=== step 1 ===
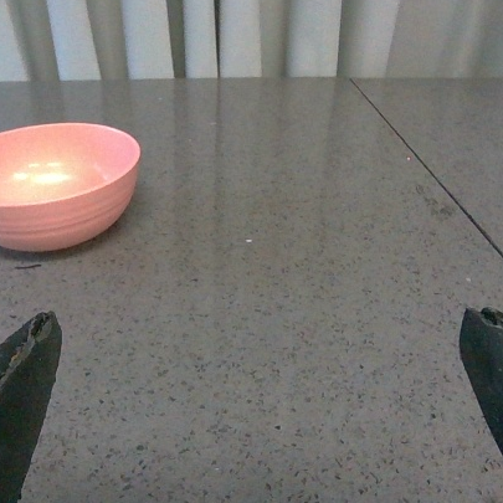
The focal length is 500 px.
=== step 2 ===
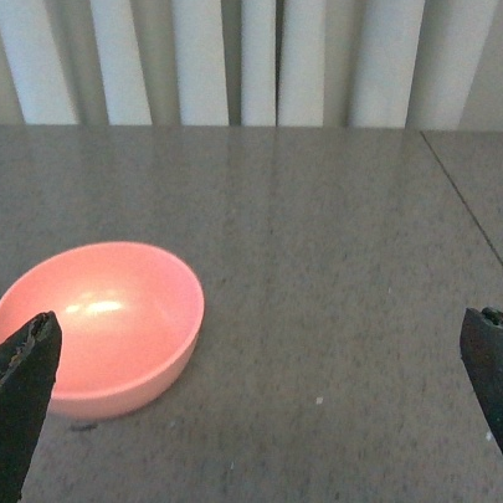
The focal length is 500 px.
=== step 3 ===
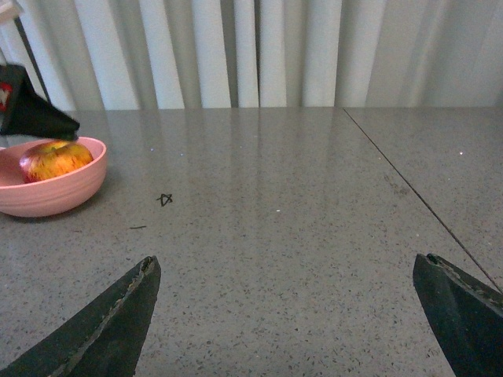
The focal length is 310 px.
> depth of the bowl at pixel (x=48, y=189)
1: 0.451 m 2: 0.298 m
2
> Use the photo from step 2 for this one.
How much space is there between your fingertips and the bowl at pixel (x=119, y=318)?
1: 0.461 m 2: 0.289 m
2
